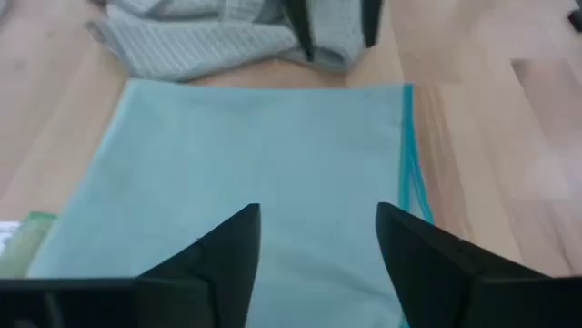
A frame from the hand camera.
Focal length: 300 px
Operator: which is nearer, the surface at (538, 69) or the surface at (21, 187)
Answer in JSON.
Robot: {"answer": "surface at (21, 187)"}
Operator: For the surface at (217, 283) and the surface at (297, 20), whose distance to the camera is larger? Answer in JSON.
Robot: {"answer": "surface at (297, 20)"}
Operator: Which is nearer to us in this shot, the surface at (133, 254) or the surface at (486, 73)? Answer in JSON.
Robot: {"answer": "surface at (133, 254)"}
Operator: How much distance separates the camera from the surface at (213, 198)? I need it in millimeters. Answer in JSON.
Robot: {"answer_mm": 189}
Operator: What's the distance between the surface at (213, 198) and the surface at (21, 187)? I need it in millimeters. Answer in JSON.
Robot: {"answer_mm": 132}
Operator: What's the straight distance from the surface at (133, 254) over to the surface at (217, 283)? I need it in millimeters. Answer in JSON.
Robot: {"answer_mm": 139}
